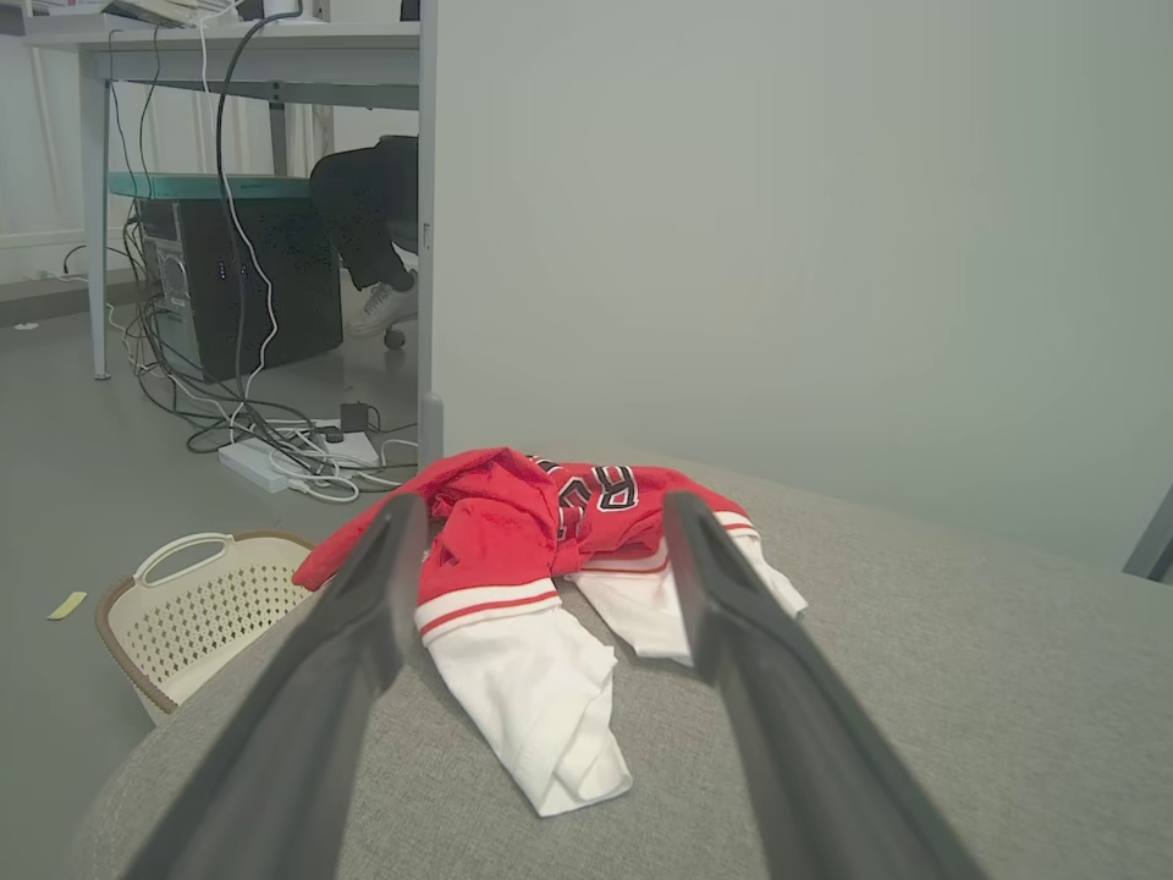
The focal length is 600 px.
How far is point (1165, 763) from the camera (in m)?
0.265
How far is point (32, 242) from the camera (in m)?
1.881
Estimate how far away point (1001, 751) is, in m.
0.269
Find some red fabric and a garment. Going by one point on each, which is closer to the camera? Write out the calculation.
Red fabric: pixel (517, 535), depth ≈ 34.0 cm
Garment: pixel (365, 179), depth ≈ 166.3 cm
Depths: 34.0 < 166.3
Closer to the camera: red fabric
